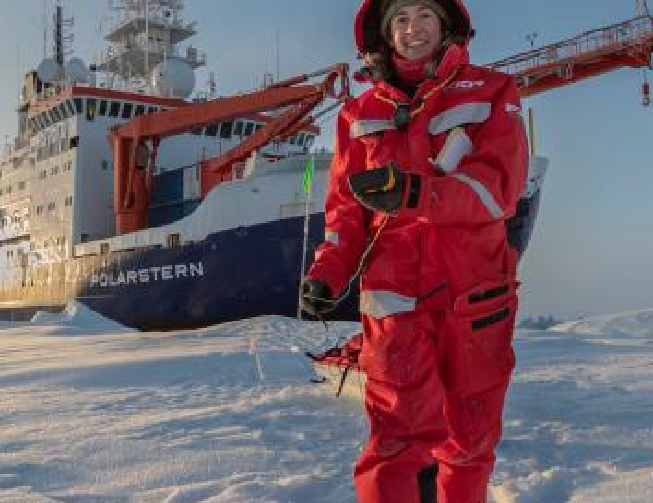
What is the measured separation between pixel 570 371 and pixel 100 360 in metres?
3.76

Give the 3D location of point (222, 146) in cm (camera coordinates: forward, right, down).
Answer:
(1995, -323, -322)

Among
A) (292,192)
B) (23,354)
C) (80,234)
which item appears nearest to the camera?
(23,354)

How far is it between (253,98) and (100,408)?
11466 millimetres

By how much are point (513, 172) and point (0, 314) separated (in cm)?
2219

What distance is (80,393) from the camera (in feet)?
13.8

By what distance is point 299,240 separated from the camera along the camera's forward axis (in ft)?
43.9

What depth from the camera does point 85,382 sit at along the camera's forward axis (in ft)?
15.2

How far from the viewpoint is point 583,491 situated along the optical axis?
7.18 ft

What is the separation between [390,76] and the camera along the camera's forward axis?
2011mm

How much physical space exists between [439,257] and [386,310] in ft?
0.67

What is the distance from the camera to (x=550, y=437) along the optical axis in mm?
3038

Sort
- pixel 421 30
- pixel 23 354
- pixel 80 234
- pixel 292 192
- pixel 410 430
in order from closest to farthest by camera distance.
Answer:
pixel 410 430 < pixel 421 30 < pixel 23 354 < pixel 292 192 < pixel 80 234

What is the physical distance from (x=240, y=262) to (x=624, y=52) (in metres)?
7.97

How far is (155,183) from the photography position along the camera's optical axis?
710 inches

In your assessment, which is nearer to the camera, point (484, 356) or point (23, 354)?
point (484, 356)

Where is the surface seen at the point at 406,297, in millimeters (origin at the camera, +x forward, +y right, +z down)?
(1736, 195, 115)

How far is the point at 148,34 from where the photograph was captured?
23.0 meters

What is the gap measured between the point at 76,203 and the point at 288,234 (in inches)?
316

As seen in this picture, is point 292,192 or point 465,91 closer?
point 465,91

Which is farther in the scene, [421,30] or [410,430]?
[421,30]

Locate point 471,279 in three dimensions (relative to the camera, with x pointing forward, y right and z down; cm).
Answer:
(180, 37, 7)

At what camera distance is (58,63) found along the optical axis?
24988 mm
